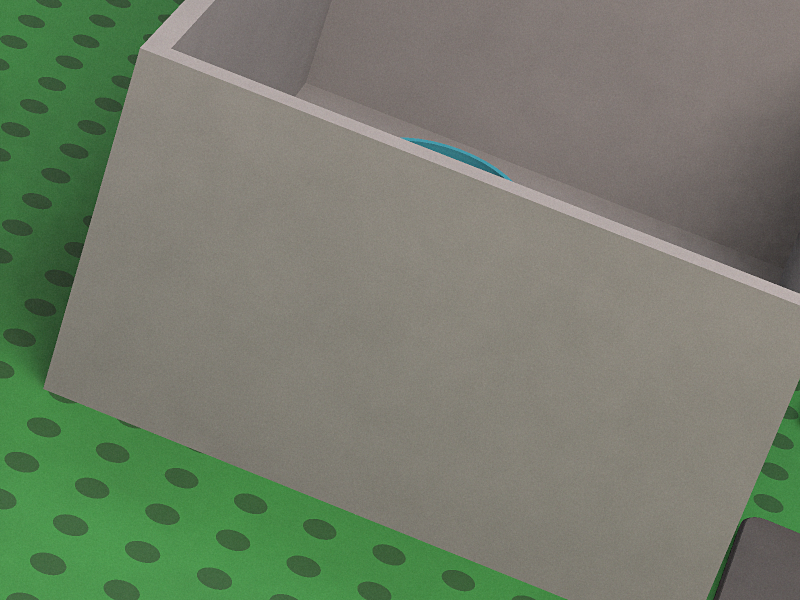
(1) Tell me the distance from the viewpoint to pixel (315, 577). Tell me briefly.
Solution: Pixel (315, 577) lies at roughly 127 cm from the camera.
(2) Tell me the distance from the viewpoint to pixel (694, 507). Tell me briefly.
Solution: Pixel (694, 507) lies at roughly 128 cm from the camera.
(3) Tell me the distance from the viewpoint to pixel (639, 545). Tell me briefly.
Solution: Pixel (639, 545) lies at roughly 129 cm from the camera.
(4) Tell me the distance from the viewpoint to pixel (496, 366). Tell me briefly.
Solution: Pixel (496, 366) lies at roughly 128 cm from the camera.
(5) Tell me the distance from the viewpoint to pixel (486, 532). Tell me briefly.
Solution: Pixel (486, 532) lies at roughly 131 cm from the camera.
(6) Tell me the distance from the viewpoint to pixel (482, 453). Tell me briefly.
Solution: Pixel (482, 453) lies at roughly 129 cm from the camera.
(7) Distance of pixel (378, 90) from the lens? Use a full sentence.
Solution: The distance between the camera and pixel (378, 90) comes out to 167 cm.
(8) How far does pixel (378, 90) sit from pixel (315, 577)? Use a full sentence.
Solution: The direct distance between pixel (315, 577) and pixel (378, 90) works out to 46 cm.
